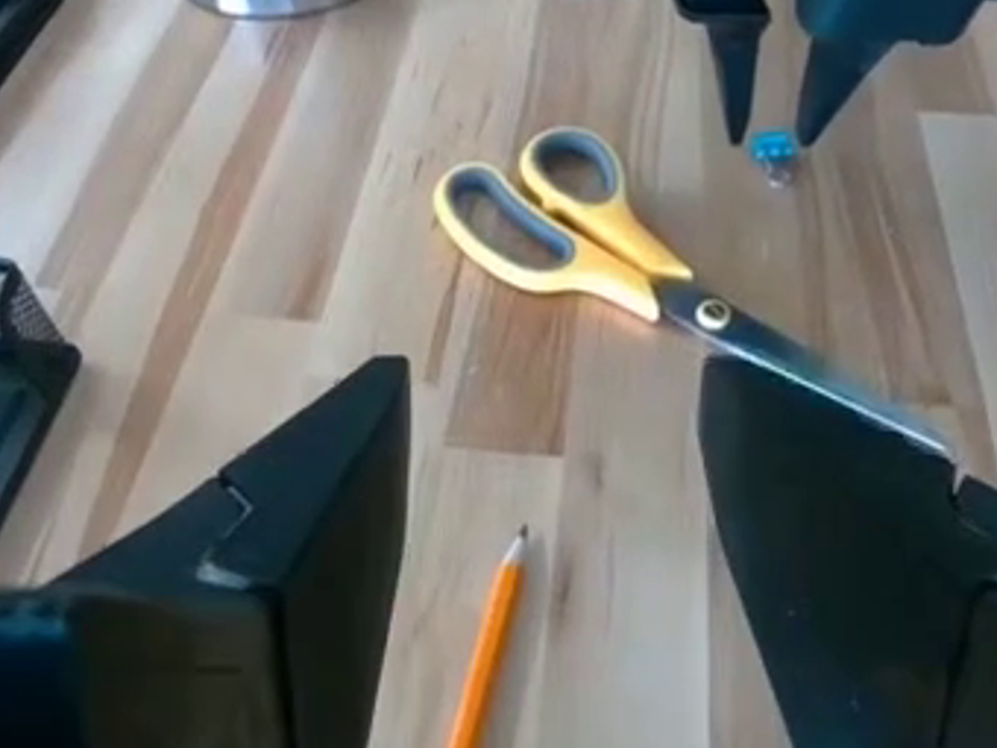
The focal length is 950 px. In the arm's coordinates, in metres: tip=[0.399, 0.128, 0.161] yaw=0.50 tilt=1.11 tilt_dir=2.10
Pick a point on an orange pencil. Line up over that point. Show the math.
Orange pencil: pixel (497, 623)
Where the gripper would land: below the picture
Gap right in the picture ~ -0.020 m
Gap up in the picture ~ 0.044 m
Picture right, in the arm's axes = (cos(yaw), sin(yaw)) = (cos(0.50), sin(0.50)) = (0.878, 0.479)
Picture up, in the arm's axes = (-sin(yaw), cos(yaw)) = (-0.479, 0.878)
Move = gap right * picture right + gap up * picture up = -0.020 * (0.878, 0.479) + 0.044 * (-0.479, 0.878) = (-0.039, 0.029) m
Goal = tip + move = (0.399, 0.128) + (-0.039, 0.029) = (0.360, 0.157) m
Distance to move = sqrt((-0.039)**2 + 0.029**2) = 0.049 m
Lined up already (within 0.02 m)? 0.049 >= 0.02, so no
